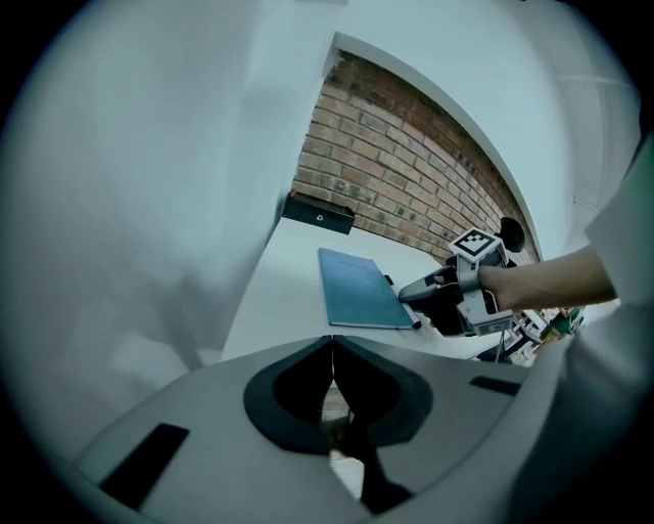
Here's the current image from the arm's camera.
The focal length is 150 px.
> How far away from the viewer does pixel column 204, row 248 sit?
approximately 328 mm
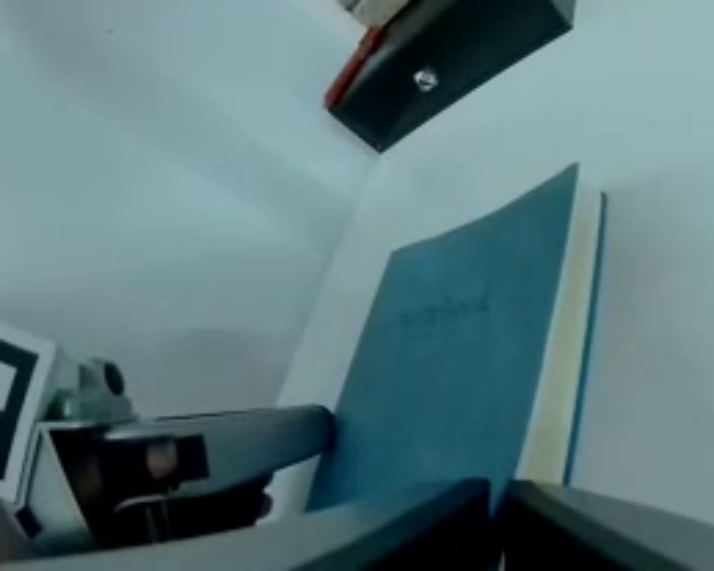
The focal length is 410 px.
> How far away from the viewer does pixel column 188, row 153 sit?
approximately 387 mm
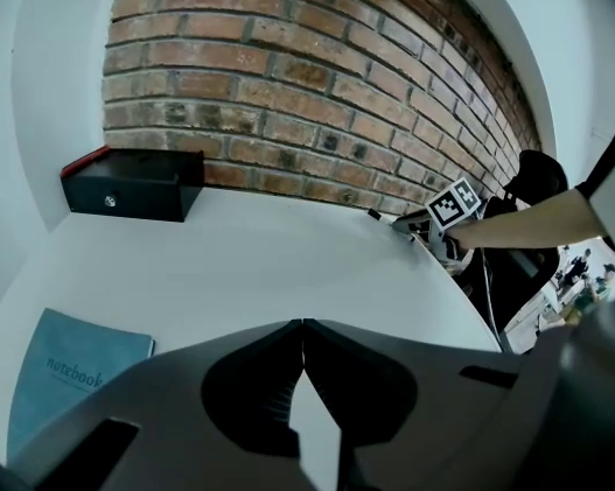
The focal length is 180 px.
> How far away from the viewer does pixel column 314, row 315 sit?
approximately 203 mm
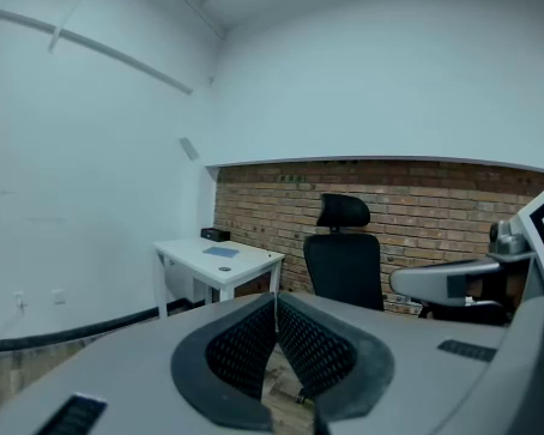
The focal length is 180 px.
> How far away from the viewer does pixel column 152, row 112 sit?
approximately 1211 mm
